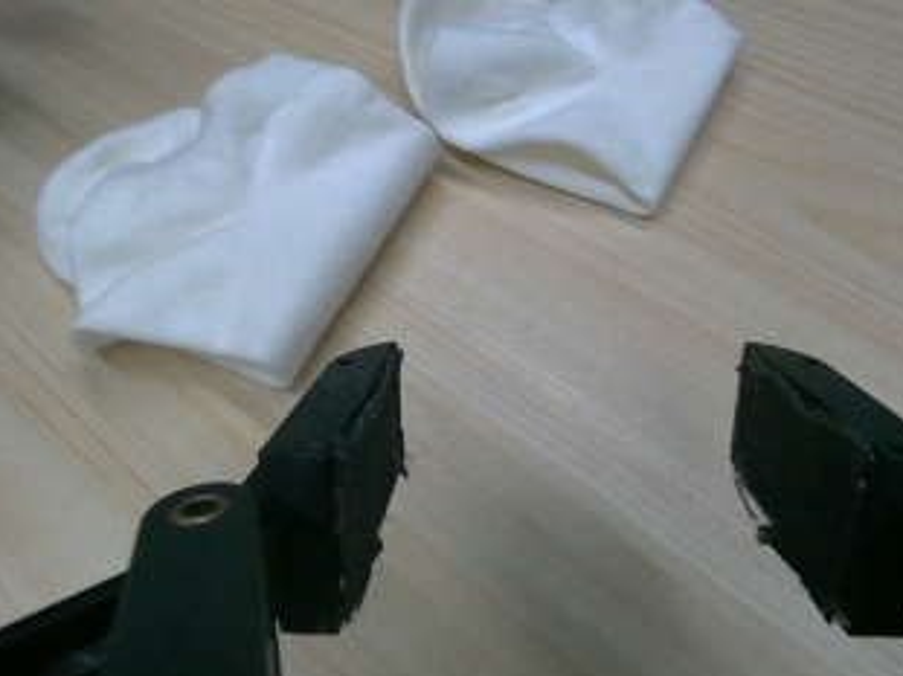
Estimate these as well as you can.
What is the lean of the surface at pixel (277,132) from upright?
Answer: ~67°.
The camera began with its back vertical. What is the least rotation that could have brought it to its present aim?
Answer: ~57°.
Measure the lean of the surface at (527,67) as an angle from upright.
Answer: ~40°.
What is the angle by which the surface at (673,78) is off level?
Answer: ~7°.
